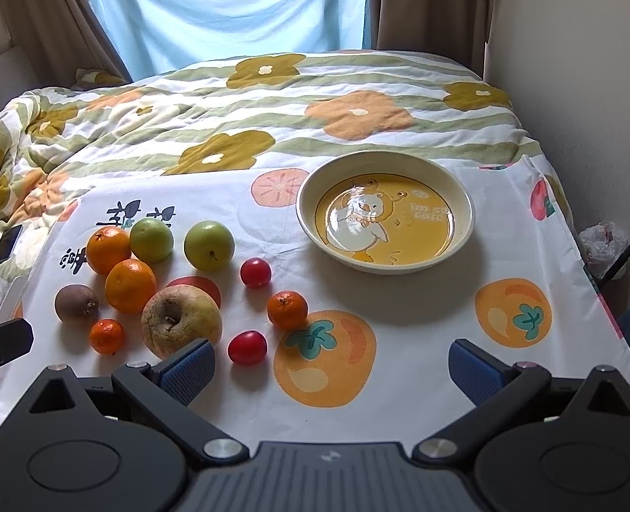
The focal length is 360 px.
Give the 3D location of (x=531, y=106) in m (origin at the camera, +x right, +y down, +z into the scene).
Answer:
(0.739, -0.517, 1.022)

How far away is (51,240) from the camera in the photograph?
0.43 m

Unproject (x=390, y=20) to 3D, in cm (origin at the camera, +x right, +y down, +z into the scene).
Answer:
(30.1, -96.8, 125.5)

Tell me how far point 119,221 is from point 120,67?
4.899 ft

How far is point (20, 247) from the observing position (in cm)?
70.6

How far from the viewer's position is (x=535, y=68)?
3.075 feet

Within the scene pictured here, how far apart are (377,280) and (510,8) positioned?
1291 millimetres

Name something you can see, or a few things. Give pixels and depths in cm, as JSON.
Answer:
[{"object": "printed cloth", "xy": [422, 347], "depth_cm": 31.2}, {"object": "kiwi", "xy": [76, 303], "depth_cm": 32.7}, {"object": "yellow duck plate", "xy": [385, 212], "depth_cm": 41.9}, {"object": "blotchy apple", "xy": [180, 318], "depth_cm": 28.6}]

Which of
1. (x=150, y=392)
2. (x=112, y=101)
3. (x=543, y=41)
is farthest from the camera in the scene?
(x=112, y=101)

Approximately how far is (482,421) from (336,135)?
0.87 m

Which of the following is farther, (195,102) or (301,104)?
(195,102)

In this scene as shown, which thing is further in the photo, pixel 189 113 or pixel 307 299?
pixel 189 113

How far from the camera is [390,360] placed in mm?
307

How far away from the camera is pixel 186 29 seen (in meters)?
1.38

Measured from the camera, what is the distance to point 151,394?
74mm

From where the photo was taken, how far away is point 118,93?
1212 mm

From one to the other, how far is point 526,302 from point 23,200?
4.022ft

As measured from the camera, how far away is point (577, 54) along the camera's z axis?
0.71 metres
